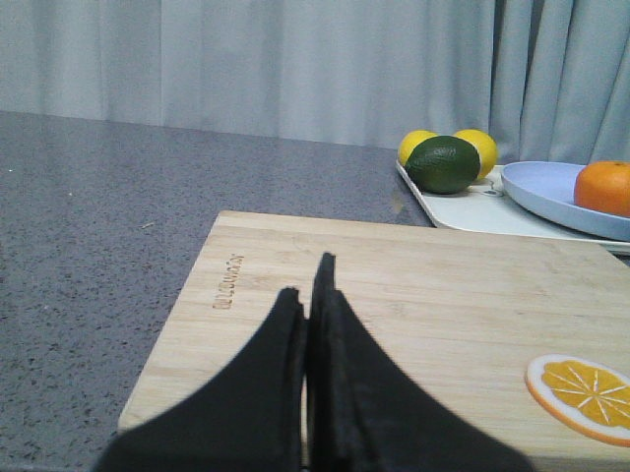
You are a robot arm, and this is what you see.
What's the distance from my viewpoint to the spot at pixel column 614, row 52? ~74.3 cm
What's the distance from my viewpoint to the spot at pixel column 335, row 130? ~77.8 cm
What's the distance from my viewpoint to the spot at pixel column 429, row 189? ~55.0 cm
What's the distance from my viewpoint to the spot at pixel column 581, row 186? ~51.0 cm
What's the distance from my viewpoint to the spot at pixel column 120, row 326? ~27.1 cm
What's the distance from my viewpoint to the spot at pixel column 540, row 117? ~77.9 cm
